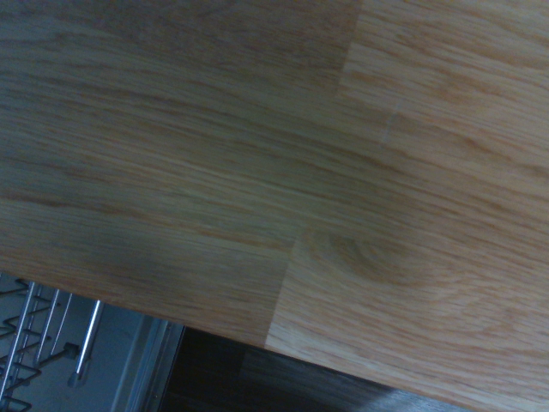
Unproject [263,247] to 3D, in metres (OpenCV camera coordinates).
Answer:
(-0.004, 0.017, 0.193)

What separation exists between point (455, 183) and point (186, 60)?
108 millimetres

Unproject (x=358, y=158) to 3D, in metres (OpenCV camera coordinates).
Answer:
(0.030, -0.016, 0.191)

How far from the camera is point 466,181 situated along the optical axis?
7.54 inches

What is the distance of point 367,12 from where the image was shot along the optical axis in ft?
0.63

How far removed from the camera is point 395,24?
19.1 centimetres

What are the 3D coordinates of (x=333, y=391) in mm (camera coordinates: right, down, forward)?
(84, 278, 763)

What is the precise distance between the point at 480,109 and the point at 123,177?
13.3cm

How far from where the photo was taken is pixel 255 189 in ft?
0.63

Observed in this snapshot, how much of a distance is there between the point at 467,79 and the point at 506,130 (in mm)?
23

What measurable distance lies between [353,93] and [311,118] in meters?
0.02

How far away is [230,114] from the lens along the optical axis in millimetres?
191

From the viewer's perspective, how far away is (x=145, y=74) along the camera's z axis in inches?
7.51

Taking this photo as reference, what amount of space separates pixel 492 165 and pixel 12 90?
0.580 feet

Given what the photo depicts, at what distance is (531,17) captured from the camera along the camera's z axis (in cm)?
19.1

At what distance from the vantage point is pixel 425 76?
191mm

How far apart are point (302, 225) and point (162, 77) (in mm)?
74

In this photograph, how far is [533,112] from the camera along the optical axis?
0.19 meters
